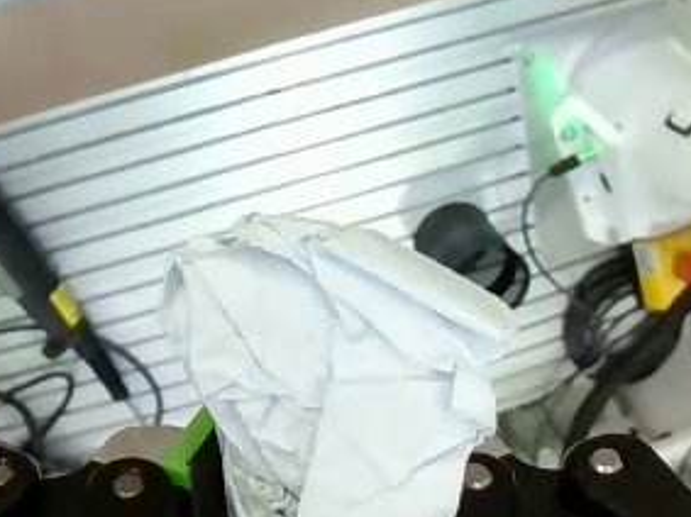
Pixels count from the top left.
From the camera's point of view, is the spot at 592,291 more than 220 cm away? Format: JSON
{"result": false}
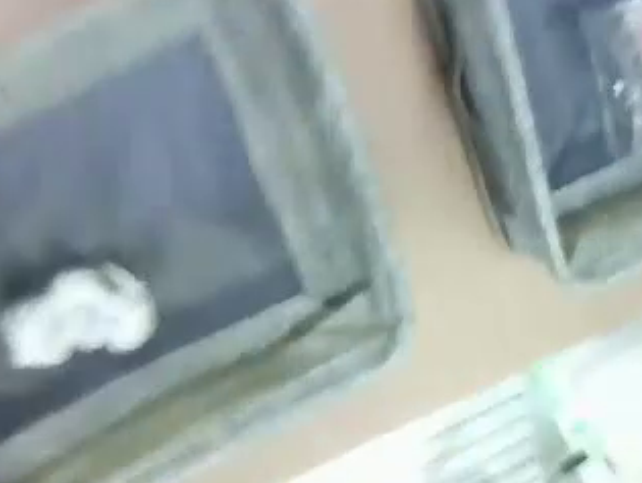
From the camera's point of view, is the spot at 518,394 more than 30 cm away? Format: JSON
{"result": true}
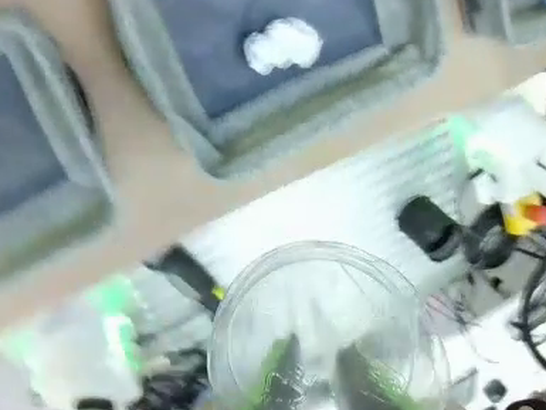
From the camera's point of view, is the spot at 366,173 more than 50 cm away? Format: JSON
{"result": true}
